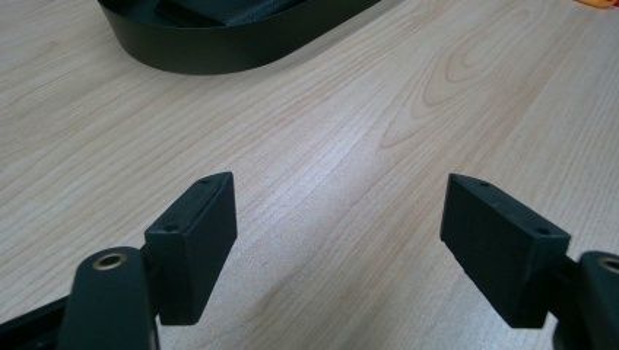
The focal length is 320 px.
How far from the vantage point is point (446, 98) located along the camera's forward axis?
191mm

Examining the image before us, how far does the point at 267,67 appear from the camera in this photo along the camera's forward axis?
205mm

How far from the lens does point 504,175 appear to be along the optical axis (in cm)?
15.8

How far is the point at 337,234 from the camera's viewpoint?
0.454 feet

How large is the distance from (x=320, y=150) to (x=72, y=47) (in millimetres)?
189

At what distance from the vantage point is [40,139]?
0.166 metres

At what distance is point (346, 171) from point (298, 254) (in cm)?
4.9

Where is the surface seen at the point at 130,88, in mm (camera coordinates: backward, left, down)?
(-191, 109, -53)

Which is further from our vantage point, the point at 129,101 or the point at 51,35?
the point at 51,35

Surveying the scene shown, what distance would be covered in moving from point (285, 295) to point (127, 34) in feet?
0.590

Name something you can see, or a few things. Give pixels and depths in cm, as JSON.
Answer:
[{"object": "black oval tray", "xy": [241, 47], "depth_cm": 19.0}]

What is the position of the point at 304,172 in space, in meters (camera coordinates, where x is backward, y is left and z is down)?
(-0.157, 0.003, -0.001)

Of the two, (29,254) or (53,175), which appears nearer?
(29,254)

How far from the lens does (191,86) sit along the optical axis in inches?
7.60

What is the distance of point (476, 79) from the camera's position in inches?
7.98

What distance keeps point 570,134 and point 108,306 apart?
0.221m

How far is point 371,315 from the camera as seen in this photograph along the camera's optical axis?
0.390 feet

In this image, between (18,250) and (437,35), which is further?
(437,35)
